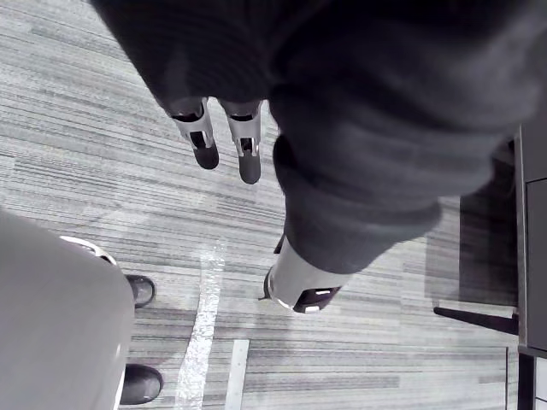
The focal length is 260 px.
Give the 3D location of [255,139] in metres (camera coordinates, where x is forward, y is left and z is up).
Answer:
(0.158, 0.015, 0.046)

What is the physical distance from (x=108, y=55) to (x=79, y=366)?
658mm

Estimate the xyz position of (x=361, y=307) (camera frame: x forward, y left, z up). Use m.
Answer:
(0.726, -0.229, -0.262)

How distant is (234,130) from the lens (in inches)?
5.76

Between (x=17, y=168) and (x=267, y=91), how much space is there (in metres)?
0.631

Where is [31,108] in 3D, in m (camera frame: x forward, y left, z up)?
(0.495, 0.477, 0.202)

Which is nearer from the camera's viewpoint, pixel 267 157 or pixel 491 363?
pixel 267 157

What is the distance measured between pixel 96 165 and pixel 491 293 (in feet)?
4.255

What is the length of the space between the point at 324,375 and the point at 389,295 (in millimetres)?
289

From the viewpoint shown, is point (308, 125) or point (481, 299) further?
point (481, 299)

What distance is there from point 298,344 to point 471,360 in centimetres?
69.1

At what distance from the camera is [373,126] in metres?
0.055

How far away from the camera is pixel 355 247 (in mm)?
86

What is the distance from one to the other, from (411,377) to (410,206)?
93.7 centimetres

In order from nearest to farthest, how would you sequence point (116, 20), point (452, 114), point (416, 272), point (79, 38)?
point (452, 114) < point (116, 20) < point (79, 38) < point (416, 272)

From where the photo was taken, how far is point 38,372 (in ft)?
0.299

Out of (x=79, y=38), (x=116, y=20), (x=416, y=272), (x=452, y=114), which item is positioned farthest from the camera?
(x=416, y=272)

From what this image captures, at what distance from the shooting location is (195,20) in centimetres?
6.3

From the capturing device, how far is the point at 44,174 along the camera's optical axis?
19.39 inches

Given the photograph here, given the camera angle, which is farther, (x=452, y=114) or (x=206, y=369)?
(x=206, y=369)

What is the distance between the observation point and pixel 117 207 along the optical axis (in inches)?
20.87

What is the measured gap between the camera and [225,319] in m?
0.593

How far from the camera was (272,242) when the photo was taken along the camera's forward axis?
2.115 feet
